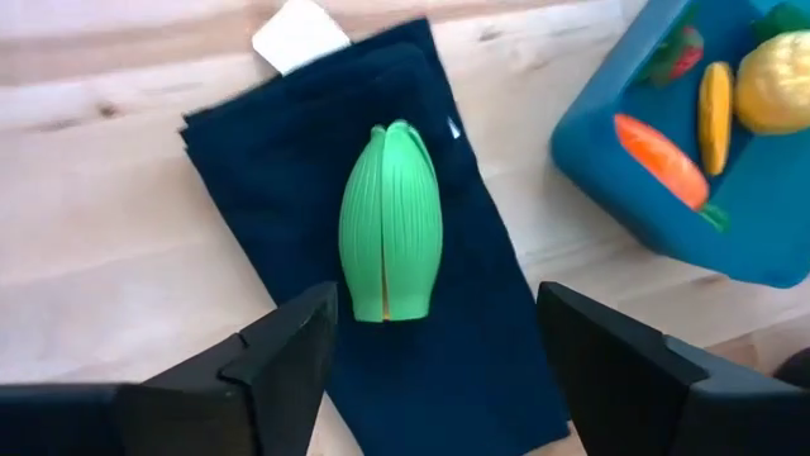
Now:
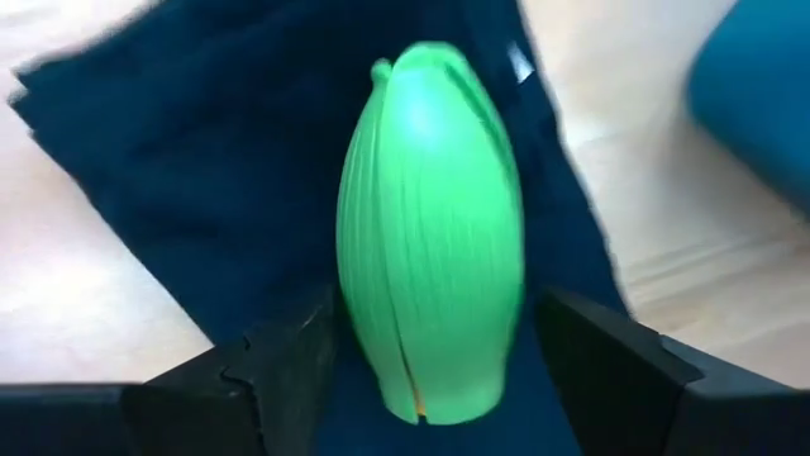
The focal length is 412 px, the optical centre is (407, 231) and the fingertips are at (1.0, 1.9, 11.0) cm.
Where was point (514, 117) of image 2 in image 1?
[449, 158]
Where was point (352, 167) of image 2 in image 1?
[355, 178]
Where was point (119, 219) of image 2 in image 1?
[222, 194]
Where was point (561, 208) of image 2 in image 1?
[479, 209]
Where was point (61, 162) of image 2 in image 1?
[196, 164]
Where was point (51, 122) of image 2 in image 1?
[203, 140]
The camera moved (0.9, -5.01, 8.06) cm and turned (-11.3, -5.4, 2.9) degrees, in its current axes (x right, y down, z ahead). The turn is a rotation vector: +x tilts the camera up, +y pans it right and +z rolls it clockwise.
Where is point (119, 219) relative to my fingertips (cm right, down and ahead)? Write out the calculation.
In image 1: (222, 194)
Lens distortion: small
Without the rotation = (222, 194) rotated by (11.3, 5.4, -2.9) degrees = (258, 121)
Disparity in x = 258 - 119 = 139 px
Pixels from centre = 258 - 407 = -149 px
Depth = (focal length × move right - pixels from centre × move ahead) / disparity = (412 × 0.9 - (-149) × 8.06) / 139 = (370.8 - (-1200.94)) / 139 = 1571.74 / 139 = 11.3 cm
Right of the camera = (x - centre x) × depth / focal length = (119 - 407) × 11.3 / 412 = -7.9 cm
Down from the camera = (y - centre y) × depth / focal length = (219 - 231) × 11.3 / 412 = -0.3 cm
Offset = (right, down, depth) - fingertips = (-7.9, -0.3, 11.3) - (1.0, 1.9, 11.0) = (-8.9, -2.2, 0.3) cm
Would the fingertips close on that exact spot? no
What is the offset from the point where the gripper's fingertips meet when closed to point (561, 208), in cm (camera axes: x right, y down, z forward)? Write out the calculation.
In image 1: (479, 209)
Lens distortion: small
Without the rotation = (479, 209) rotated by (11.3, 5.4, -2.9) degrees = (520, 119)
Disparity in y = 119 - 208 = -89 px
Pixels from centre = 119 - 231 = -112 px
Depth = (focal length × move down - pixels from centre × move ahead) / disparity = (412 × (-5.01) - (-112) × 8.06) / (-89) = (-2064.12 - (-902.72)) / (-89) = -1161.4 / (-89) = 13.0 cm
Right of the camera = (x - centre x) × depth / focal length = (561 - 407) × 13.0 / 412 = 4.9 cm
Down from the camera = (y - centre y) × depth / focal length = (208 - 231) × 13.0 / 412 = -0.7 cm
Offset = (right, down, depth) - fingertips = (4.9, -0.7, 13.0) - (1.0, 1.9, 11.0) = (3.9, -2.6, 2.0) cm
Would the fingertips close on that exact spot? no
